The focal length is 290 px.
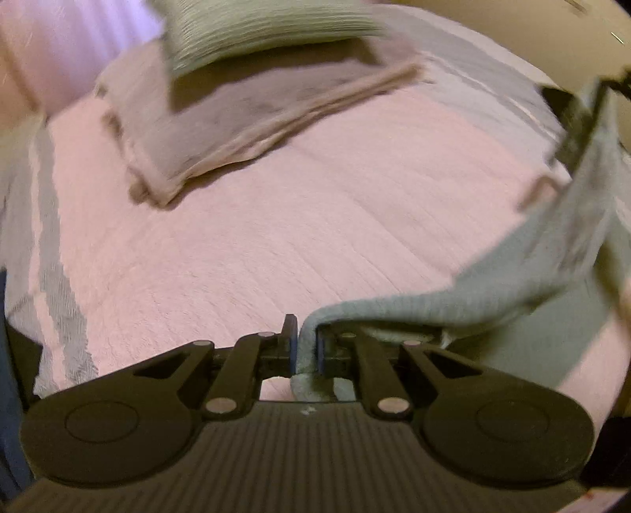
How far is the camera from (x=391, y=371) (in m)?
0.08

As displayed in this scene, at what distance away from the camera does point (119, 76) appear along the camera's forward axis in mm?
405

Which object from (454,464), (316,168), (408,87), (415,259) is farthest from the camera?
(408,87)

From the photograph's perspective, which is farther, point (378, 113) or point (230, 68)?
point (378, 113)

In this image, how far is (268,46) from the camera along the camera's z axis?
1.269 ft

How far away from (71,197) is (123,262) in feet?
0.85

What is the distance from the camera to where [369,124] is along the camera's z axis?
1.747 feet

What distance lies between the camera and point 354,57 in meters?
0.51

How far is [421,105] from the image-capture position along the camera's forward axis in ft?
1.87

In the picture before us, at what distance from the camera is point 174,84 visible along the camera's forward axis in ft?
1.25

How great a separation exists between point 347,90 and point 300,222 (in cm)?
31.2

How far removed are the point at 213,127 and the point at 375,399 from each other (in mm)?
459

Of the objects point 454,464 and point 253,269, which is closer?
point 454,464

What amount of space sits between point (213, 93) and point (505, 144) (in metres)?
0.59

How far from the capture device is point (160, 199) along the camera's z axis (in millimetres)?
430

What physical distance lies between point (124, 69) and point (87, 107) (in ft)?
1.19

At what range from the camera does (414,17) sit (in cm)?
91.7

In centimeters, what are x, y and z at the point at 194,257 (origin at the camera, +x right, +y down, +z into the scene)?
(-16.7, 0.1, 40.0)

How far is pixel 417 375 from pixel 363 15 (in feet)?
2.02

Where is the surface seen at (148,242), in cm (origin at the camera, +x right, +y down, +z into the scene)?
(-25.7, -2.3, 41.4)

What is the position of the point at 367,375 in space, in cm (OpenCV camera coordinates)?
(1.5, 3.3, 7.5)

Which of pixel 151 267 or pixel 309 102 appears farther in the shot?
pixel 309 102

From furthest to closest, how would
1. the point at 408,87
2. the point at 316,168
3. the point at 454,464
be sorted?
the point at 408,87 → the point at 316,168 → the point at 454,464
